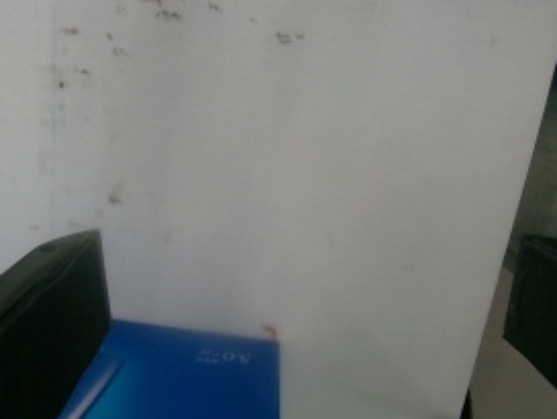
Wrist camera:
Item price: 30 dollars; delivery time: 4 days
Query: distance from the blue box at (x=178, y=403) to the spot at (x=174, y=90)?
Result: 17.9 centimeters
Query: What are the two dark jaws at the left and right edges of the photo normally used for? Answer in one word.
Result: Gripping
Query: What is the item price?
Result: The item price is 30 dollars.
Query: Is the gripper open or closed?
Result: It is open.
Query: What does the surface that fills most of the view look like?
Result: It is a plain whitish surface with some small dark marks and smudges on it.
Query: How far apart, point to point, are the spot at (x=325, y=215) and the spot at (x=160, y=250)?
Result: 11.1 centimeters
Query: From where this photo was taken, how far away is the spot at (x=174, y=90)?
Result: 26.8 centimeters
